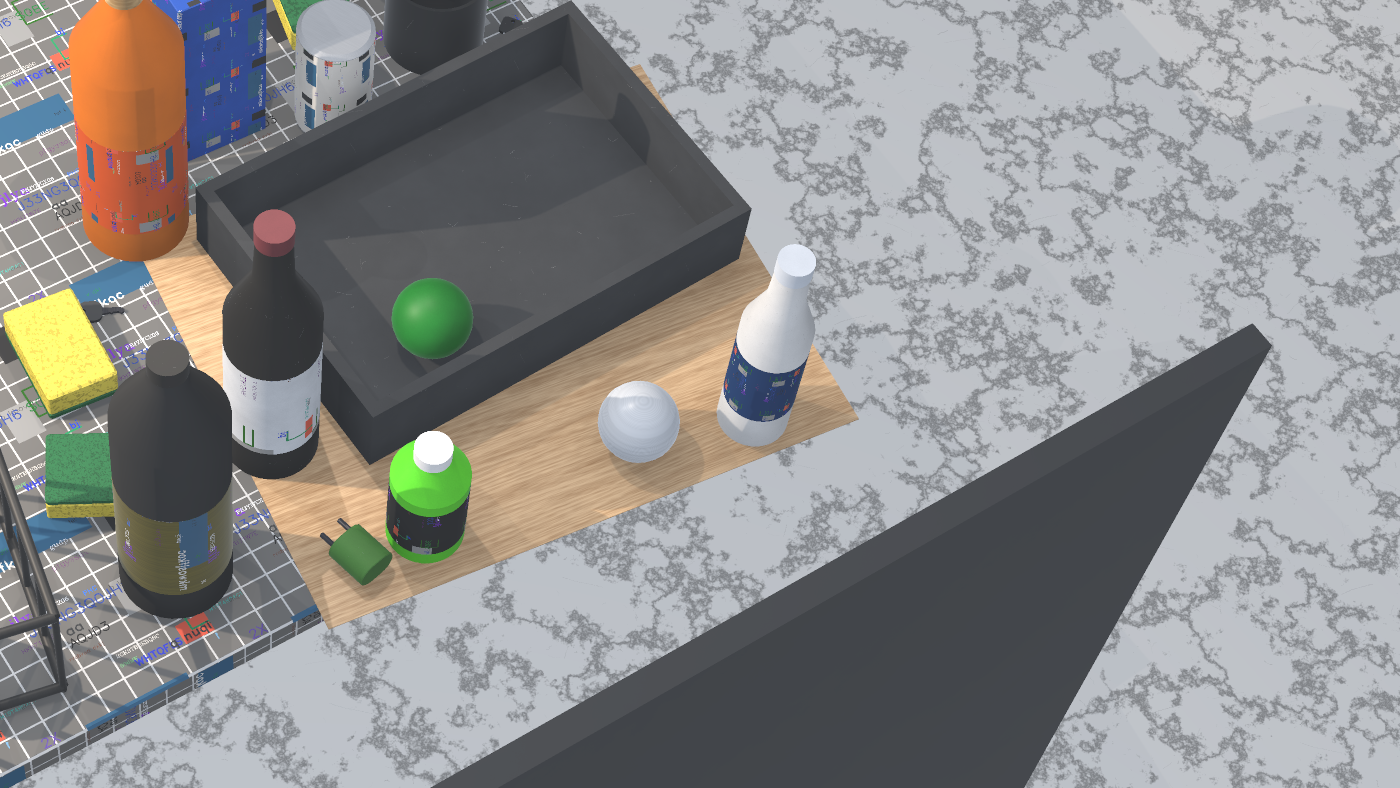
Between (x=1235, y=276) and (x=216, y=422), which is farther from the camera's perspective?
(x=1235, y=276)

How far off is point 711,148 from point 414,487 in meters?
1.297

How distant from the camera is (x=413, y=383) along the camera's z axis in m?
2.295

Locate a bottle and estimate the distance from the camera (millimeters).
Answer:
(172, 484), 2067 millimeters

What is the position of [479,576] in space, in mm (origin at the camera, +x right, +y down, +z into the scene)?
(-236, 196, 3100)

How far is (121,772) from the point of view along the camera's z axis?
9.612 feet

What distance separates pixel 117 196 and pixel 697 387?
0.499m

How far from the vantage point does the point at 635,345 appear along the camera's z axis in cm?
243.1

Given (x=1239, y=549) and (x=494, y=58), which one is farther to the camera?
(x=1239, y=549)

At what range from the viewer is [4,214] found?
2.416m

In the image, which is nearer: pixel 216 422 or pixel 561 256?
pixel 216 422

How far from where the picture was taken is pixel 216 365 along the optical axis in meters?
2.366

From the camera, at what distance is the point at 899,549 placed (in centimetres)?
176.3

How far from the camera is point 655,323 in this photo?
2.445 meters

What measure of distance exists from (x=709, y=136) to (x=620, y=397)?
3.818 feet

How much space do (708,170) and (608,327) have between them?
15.8cm

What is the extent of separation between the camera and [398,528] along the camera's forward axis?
2265 millimetres

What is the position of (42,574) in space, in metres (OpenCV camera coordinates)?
(-0.480, 0.132, 2.112)
